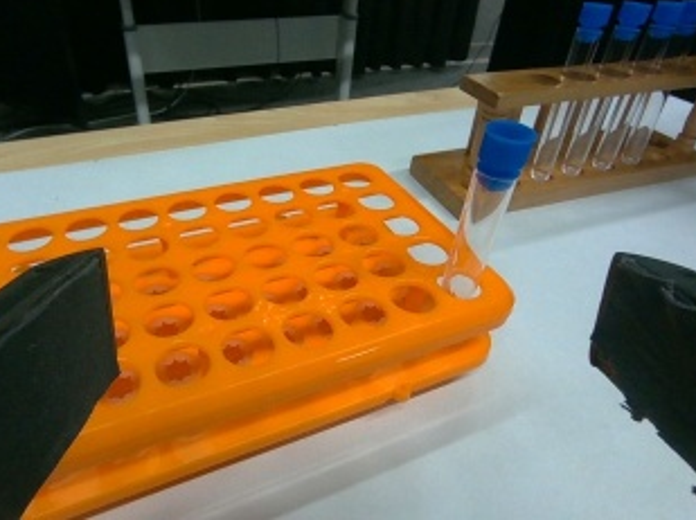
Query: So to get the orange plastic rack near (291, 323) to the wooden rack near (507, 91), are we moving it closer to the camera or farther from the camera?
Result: farther
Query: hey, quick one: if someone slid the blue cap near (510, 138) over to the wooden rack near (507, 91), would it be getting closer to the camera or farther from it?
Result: farther
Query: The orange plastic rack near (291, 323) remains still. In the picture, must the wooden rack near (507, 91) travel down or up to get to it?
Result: down
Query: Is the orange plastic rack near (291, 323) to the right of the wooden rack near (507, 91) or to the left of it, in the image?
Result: left
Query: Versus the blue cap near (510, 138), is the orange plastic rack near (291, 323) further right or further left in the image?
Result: left
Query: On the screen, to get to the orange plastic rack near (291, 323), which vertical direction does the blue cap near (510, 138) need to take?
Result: down
